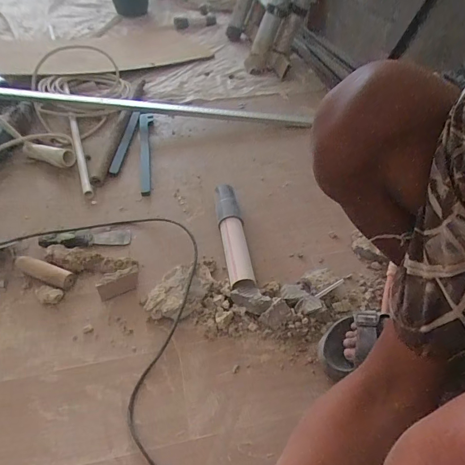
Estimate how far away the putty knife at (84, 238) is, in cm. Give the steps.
Edges: (38, 240), (131, 237)
Physical size parallel to the image plane ≈ 20.0 cm
Apparent size = √((131 - 38)² + (240 - 237)²) = 93 px
Focal length ≈ 360 px
Distance = focal length × physical size / apparent size = 360 × 20.0 / 93 = 77.4 cm
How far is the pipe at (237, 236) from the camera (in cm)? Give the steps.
Edges: (221, 184), (244, 288)
Physical size parallel to the image plane ≈ 22.9 cm
Apparent size = √((244 - 221)² + (288 - 184)²) = 107 px
Distance = focal length × physical size / apparent size = 360 × 22.9 / 107 = 77.0 cm
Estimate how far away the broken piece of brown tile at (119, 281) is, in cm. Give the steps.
Edges: (96, 289), (138, 272)
Physical size parallel to the image plane ≈ 8.7 cm
Apparent size = √((138 - 96)² + (289 - 272)²) = 45 px
Distance = focal length × physical size / apparent size = 360 × 8.7 / 45 = 69.6 cm
